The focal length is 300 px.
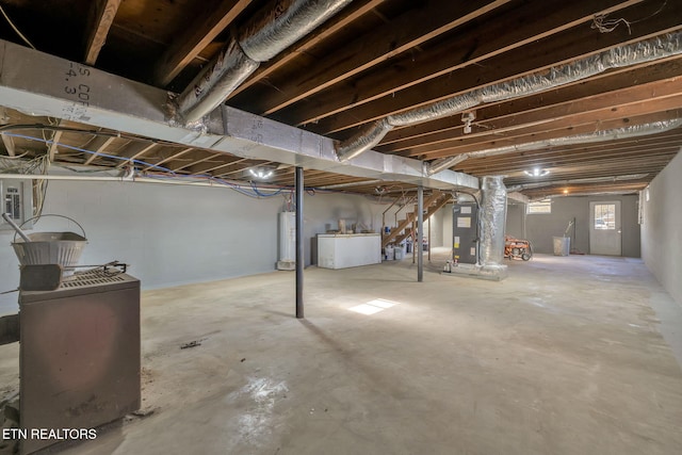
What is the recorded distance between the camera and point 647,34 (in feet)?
4.70

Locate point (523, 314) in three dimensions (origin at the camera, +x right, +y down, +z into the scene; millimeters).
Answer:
(2175, 1040, 3623)

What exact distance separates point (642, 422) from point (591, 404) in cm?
22

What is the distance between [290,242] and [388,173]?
3.70 meters

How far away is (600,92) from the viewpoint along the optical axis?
2088 mm

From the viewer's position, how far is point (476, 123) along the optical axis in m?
2.68

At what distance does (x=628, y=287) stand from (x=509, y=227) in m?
6.32

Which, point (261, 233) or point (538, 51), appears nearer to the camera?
point (538, 51)

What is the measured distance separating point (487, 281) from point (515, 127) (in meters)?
3.65

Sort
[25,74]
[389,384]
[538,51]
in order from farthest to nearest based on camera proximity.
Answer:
[389,384] > [538,51] > [25,74]

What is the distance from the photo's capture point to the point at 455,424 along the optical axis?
167cm

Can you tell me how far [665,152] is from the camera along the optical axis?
3930 millimetres

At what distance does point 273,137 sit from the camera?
2.49 meters

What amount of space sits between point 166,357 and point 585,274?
300 inches

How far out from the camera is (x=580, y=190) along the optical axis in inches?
344

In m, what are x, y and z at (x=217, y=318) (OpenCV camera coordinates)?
(-1.44, 1.06, 3.56)

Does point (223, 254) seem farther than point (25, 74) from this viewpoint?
Yes

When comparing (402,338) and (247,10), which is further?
(402,338)

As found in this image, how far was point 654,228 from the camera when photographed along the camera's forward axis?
241 inches

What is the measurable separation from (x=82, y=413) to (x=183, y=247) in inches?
164

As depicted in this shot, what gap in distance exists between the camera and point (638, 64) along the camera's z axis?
5.70 feet

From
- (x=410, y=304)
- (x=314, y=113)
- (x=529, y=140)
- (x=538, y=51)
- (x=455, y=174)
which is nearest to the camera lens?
(x=538, y=51)

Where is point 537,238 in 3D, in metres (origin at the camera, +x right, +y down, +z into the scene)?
(7.01, 0.38, 10.85)
